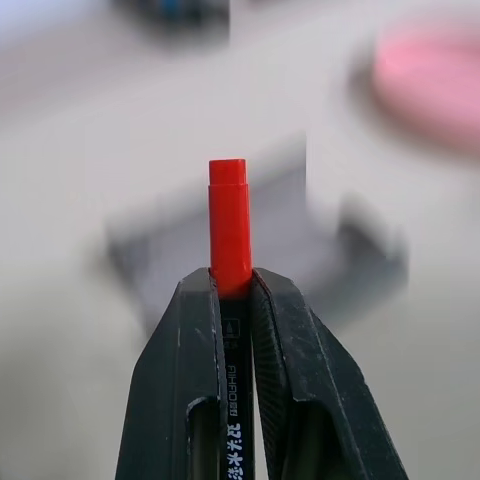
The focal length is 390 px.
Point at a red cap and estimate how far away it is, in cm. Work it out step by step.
Pixel: (230, 249)
Edge pixels: (227, 160), (232, 297)
Size in pixels = sqrt((232 - 227)^2 + (297 - 160)^2) = 137 px
True size: about 3.4 cm
Depth = focal length * true size / size in pixels = 390 * 3.4 / 137 = 9.7 cm
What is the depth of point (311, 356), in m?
0.064
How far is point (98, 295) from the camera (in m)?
0.255
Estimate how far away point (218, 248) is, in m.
0.095
